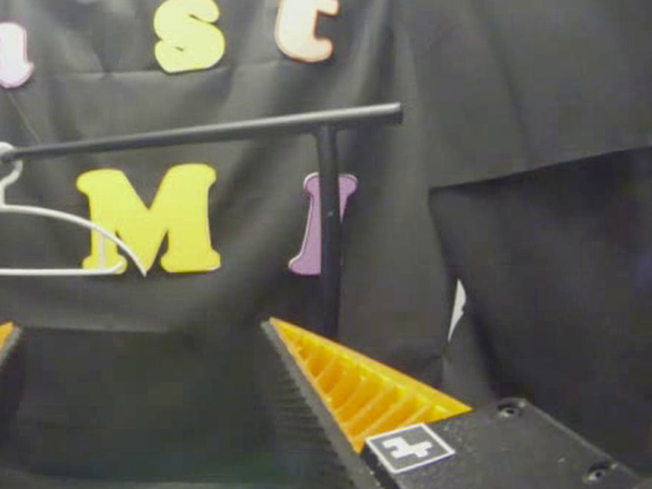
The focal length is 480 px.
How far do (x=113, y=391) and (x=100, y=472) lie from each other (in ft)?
1.244

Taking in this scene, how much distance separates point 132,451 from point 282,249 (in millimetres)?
814

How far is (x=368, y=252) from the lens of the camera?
4.180 ft

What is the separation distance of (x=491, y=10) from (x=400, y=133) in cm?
47.6

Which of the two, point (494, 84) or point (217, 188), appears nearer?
point (494, 84)

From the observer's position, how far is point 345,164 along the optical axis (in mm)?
1250

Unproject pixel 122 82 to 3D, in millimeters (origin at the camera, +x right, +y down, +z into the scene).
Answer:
(-518, -478, 1070)

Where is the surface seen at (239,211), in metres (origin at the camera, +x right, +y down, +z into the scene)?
(-0.217, -0.094, 1.165)

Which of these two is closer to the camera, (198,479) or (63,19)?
(63,19)

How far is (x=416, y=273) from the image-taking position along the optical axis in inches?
51.13

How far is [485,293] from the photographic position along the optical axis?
111.7 centimetres

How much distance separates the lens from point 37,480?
45.01 inches

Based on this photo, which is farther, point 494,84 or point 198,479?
point 198,479

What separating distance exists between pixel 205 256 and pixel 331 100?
58.4cm

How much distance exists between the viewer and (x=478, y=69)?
0.996 metres

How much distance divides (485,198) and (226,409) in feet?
2.974

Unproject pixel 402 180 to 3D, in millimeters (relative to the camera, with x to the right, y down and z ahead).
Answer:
(213, -184, 1278)

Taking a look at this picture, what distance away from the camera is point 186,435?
4.087 feet

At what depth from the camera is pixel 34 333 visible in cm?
104.3

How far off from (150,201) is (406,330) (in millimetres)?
804

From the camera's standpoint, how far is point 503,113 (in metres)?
0.939
